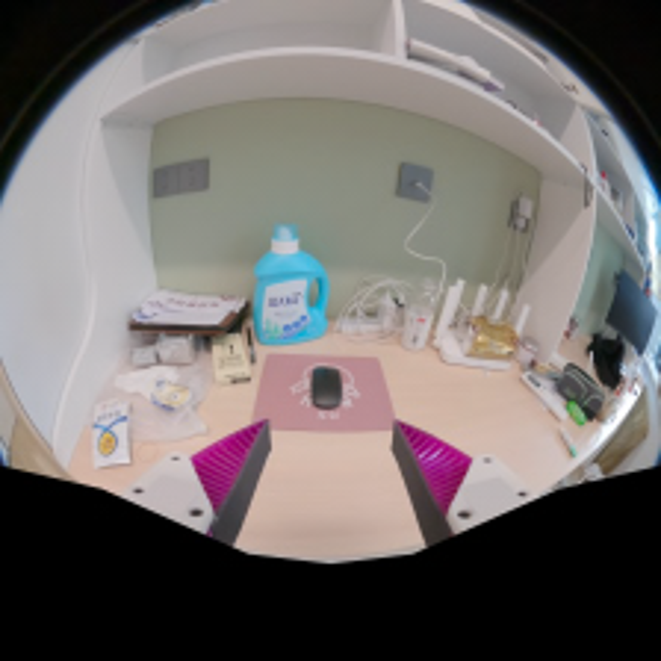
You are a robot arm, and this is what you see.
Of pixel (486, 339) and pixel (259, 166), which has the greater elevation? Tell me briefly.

It's pixel (259, 166).

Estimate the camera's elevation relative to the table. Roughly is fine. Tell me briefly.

It's 37 centimeters up.

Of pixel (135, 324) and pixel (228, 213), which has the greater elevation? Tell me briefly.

Pixel (228, 213) is higher.

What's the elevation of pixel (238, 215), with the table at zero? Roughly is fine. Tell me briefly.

Its height is 29 centimeters.

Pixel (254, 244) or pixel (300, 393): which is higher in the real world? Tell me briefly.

It's pixel (254, 244).

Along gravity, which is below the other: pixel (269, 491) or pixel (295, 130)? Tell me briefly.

It's pixel (269, 491).

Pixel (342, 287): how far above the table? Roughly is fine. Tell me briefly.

It's 10 centimeters up.

